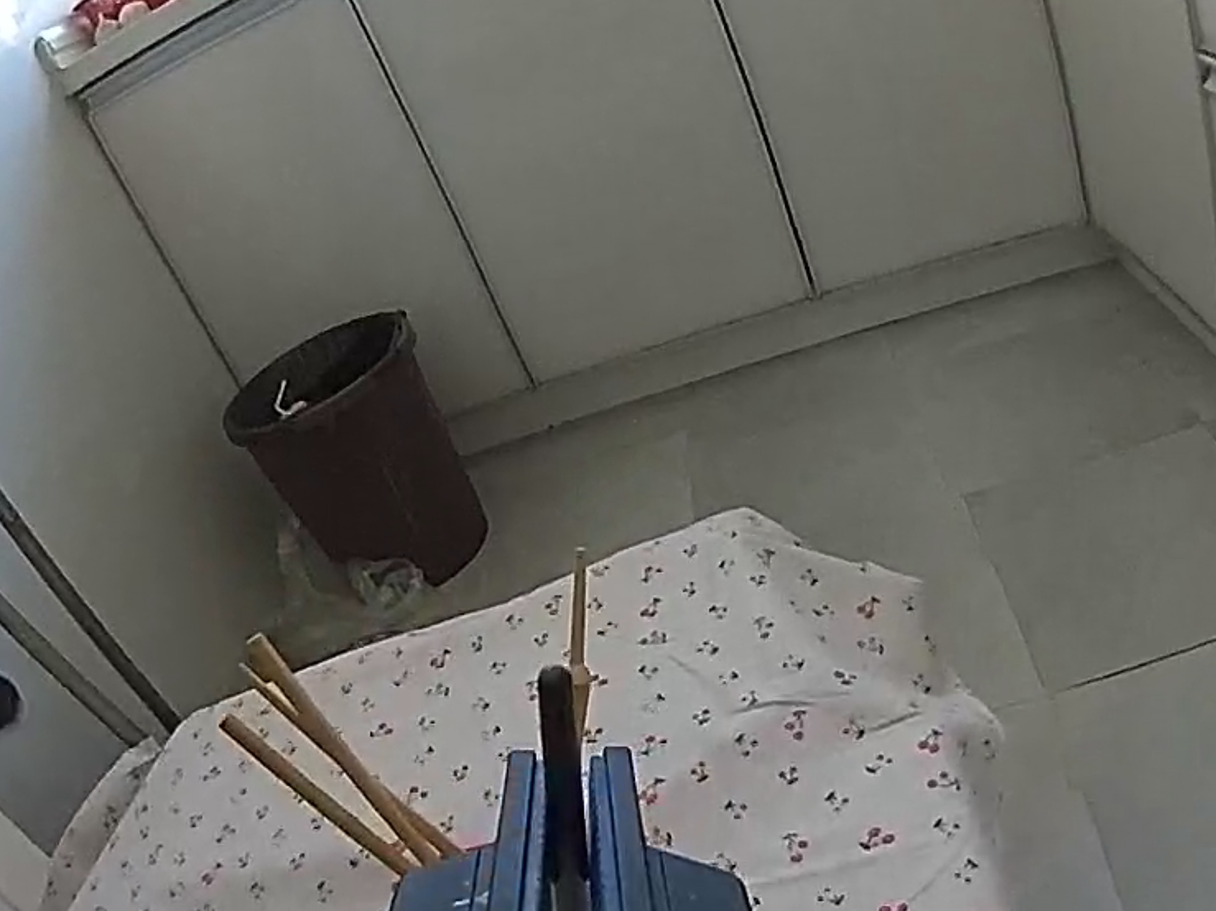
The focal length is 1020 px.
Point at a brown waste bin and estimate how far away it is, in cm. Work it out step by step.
Location: (356, 446)
Opposite edges: (281, 498), (449, 431)
Size in the image = √((449 - 281)² + (498 - 431)²) = 181 px
Actual size ≈ 21.9 cm
Depth = focal length × actual size / size in the image = 1020 × 21.9 / 181 = 123.4 cm
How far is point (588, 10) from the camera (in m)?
1.078
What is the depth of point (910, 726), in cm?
51.3
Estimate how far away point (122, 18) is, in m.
1.124
